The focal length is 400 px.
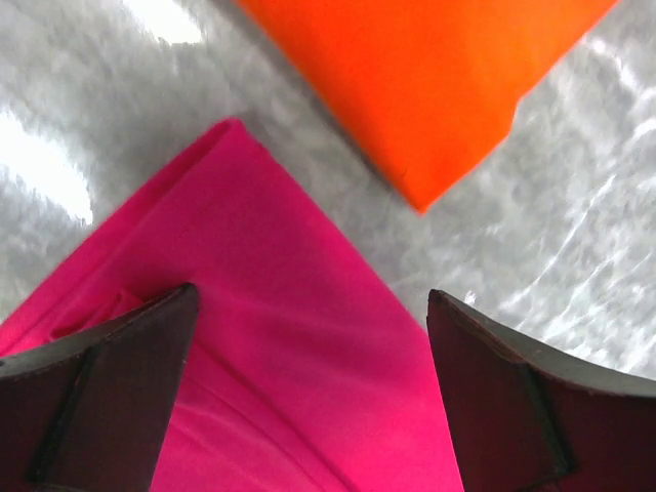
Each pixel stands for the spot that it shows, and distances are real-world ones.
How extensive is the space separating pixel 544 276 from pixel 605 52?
105mm

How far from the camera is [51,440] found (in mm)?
73

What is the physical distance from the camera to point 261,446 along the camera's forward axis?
183 mm

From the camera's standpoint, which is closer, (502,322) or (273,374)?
(273,374)

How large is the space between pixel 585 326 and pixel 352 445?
0.152 meters

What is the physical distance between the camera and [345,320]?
0.570ft

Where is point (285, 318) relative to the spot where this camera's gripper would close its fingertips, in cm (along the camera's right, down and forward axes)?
(-1.1, 1.1, 1.6)

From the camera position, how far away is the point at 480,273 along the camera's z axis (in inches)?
7.59

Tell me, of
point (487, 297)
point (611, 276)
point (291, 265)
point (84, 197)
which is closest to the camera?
point (84, 197)

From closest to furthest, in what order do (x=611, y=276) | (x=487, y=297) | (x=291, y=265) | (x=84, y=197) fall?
(x=84, y=197), (x=291, y=265), (x=487, y=297), (x=611, y=276)

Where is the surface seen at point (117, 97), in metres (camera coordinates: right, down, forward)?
(-0.065, -0.047, 0.123)

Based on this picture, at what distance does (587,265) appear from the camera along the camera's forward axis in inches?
8.41

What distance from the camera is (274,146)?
0.468 ft

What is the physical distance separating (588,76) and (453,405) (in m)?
0.152

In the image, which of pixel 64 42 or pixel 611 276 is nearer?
pixel 64 42

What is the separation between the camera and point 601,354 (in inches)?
9.70

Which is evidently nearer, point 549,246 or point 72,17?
point 72,17

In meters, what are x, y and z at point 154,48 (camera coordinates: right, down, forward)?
(-0.053, -0.061, 0.121)

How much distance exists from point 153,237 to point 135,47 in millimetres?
60

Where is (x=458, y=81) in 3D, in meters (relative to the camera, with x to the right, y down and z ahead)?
(0.040, -0.050, 0.119)

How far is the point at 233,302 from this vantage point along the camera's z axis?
157mm

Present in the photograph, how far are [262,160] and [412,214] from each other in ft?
0.221

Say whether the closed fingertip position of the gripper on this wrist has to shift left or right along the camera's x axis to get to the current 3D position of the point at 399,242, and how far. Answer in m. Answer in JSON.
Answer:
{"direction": "right", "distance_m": 0.037}

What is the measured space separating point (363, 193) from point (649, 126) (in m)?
0.149

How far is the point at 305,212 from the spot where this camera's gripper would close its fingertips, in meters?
0.031

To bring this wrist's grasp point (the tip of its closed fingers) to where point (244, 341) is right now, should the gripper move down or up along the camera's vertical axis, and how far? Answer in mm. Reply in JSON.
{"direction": "down", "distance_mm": 21}

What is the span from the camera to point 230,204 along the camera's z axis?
5.63 inches
